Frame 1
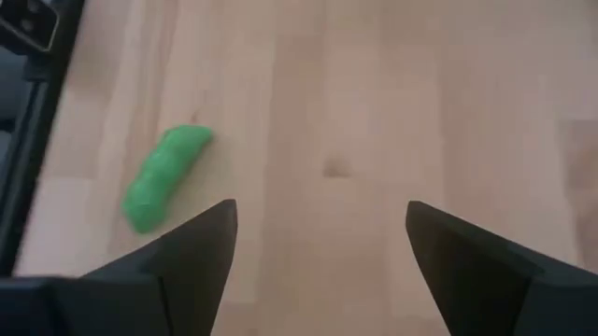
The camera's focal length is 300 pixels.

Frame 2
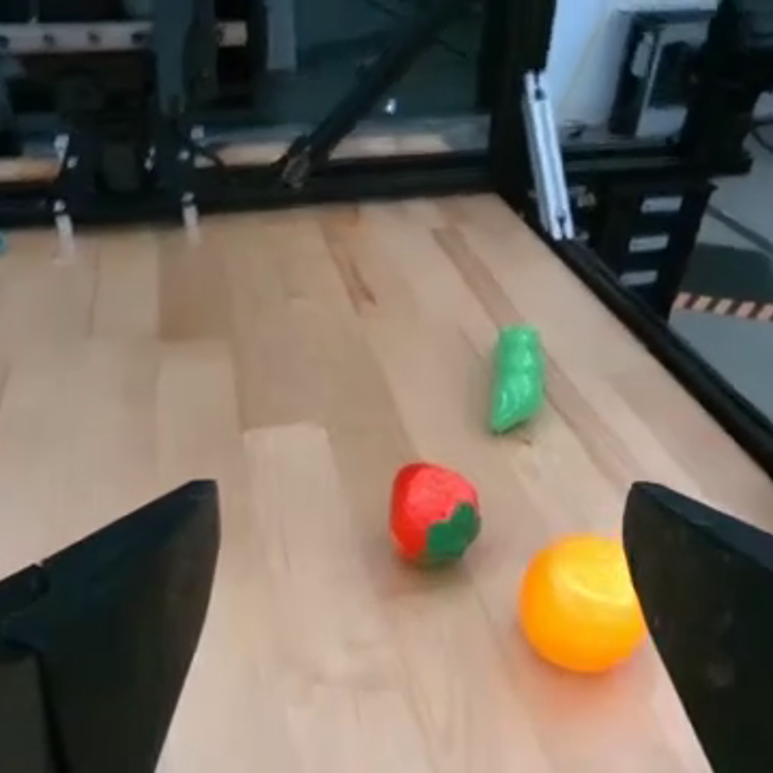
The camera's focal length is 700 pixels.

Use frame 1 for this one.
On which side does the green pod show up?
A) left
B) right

A)

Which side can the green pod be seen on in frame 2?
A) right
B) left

A)

